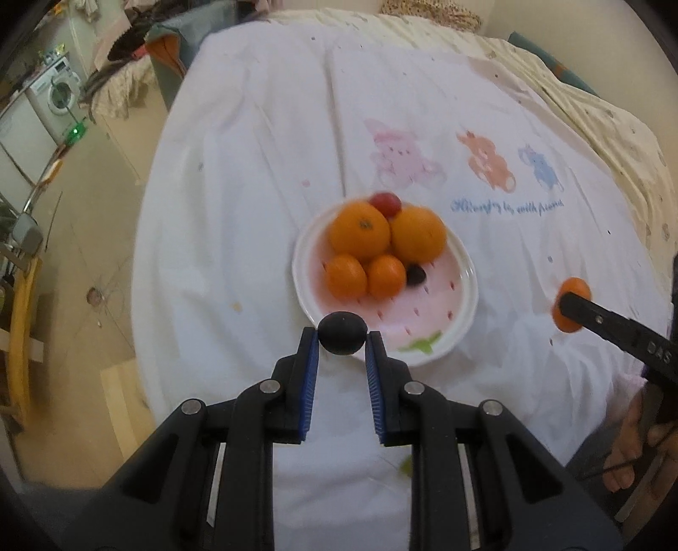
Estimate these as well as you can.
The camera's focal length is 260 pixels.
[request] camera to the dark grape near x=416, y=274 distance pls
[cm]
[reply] Roughly 26.8 cm from the viewpoint.
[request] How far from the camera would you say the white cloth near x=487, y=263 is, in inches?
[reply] Depth: 11.5 in.
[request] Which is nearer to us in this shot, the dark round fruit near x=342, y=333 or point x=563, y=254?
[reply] Pretty sure it's the dark round fruit near x=342, y=333.
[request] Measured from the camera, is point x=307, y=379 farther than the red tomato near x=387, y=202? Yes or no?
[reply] no
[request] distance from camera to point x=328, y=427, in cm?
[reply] Around 20.3 cm.
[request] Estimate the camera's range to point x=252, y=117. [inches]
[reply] 13.5 in, roughly.
